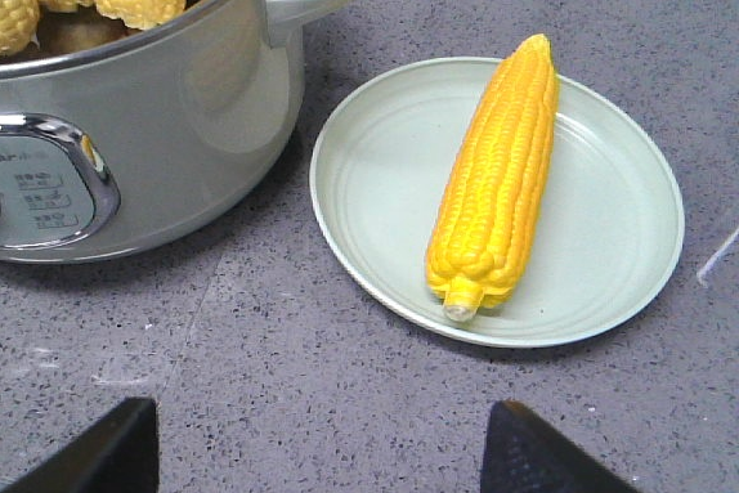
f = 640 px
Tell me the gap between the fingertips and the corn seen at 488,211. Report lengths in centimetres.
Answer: I estimate 21.0 centimetres.
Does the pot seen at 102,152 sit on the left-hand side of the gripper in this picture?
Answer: yes
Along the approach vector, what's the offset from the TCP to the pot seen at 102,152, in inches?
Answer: 6.3 inches along the approach axis.
